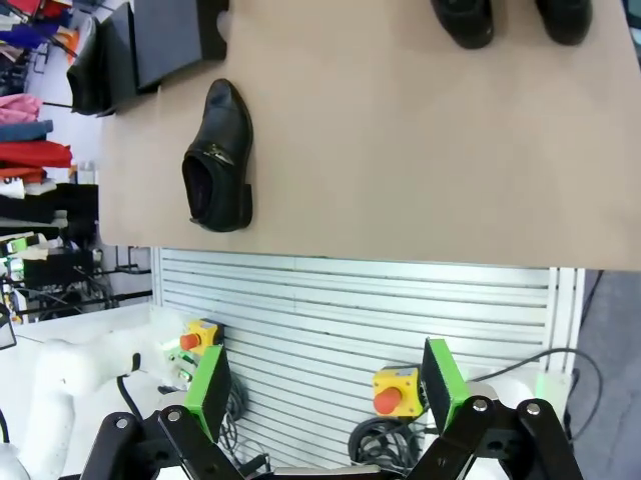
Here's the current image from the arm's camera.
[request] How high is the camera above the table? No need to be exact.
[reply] Roughly 46 cm.
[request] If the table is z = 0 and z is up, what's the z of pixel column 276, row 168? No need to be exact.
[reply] Roughly 0 cm.
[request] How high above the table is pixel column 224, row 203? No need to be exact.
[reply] Roughly 7 cm.
